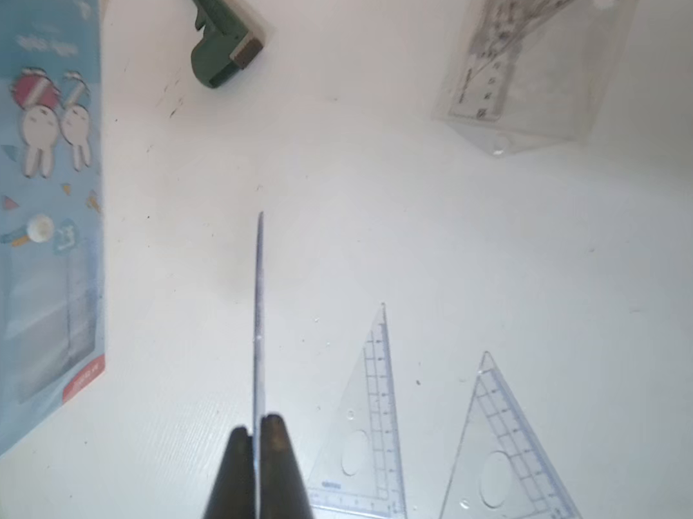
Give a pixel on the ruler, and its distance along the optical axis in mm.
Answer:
[259,356], 324 mm

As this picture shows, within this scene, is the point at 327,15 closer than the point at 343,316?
No

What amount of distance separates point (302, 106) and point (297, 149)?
3.4cm

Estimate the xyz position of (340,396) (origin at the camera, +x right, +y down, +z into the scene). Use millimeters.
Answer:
(-7, 83, 304)

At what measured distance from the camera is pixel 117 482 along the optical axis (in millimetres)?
350

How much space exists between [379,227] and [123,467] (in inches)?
11.01

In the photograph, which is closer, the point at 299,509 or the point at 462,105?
the point at 299,509

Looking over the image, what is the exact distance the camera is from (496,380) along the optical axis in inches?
11.01

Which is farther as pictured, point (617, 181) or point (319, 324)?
point (319, 324)

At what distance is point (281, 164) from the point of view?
1.100 ft

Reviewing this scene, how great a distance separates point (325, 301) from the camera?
0.31 m

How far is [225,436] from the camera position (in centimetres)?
32.5

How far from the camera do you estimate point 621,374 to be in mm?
264

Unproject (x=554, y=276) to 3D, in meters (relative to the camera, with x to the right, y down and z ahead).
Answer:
(0.110, 0.007, 0.276)

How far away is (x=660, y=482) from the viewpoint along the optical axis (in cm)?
25.7

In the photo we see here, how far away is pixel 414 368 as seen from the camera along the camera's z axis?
0.29m

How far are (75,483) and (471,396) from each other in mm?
338

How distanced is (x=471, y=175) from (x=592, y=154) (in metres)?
0.06
